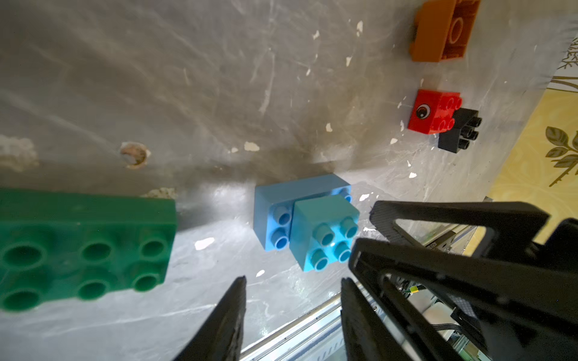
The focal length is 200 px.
If the arm must approach the light blue lego brick at (326,217) from the side without crossing over the green brick at (83,246) in the image, should it come from the left or right?

Right.

From the camera's view, the space between the green brick at (83,246) and the light blue lego brick at (326,217) lies on which side of the green brick at (83,246), right or left?

Right.

Would a stick that only spans the distance from the camera to the light blue lego brick at (326,217) be long enough to touch the green brick at (83,246) from the camera?

Yes.

